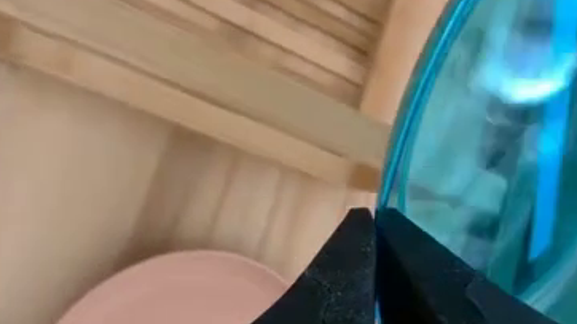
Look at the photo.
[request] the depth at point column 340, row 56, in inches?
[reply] about 16.0 inches
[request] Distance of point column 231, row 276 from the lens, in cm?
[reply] about 38.3 centimeters
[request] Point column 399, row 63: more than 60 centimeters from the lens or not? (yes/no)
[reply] no
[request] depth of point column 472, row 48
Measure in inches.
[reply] about 5.2 inches
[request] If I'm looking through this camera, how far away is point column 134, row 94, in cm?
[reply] about 33.2 centimeters
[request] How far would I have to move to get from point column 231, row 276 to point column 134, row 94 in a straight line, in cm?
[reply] about 14.6 centimeters
